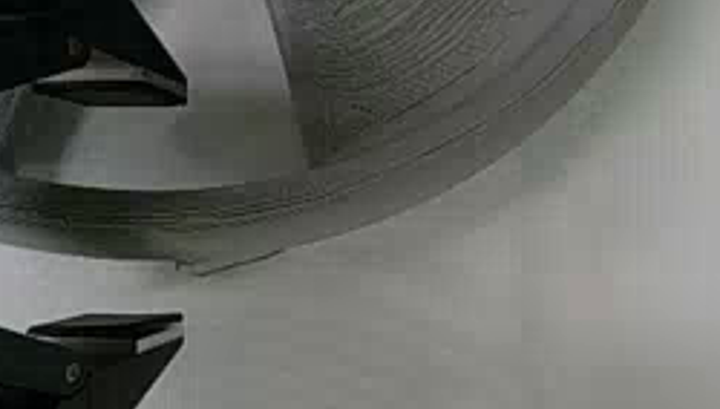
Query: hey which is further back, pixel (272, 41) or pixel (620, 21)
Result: pixel (272, 41)
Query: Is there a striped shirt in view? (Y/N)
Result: N
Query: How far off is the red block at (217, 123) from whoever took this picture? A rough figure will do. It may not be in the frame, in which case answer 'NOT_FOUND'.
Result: NOT_FOUND
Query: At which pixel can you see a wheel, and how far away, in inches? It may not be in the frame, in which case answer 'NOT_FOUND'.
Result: (450, 131), 6 in
